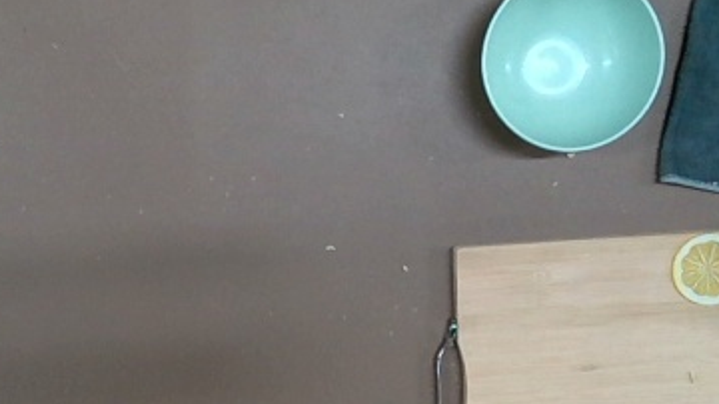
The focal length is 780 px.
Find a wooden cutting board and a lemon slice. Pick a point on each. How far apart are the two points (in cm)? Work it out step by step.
Wooden cutting board: pixel (606, 387), depth: about 63.8 cm
Lemon slice: pixel (710, 267), depth: about 61.9 cm
Difference in the image plane: about 12.6 cm
Depth difference = 63.8 - 61.9 = 1.9 cm
Distance = sqrt(difference in the image plane^2 + depth difference^2) = sqrt(12.6^2 + 1.9^2) = 12.7 cm
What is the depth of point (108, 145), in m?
0.633
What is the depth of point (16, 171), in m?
0.638
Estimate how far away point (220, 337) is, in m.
0.653
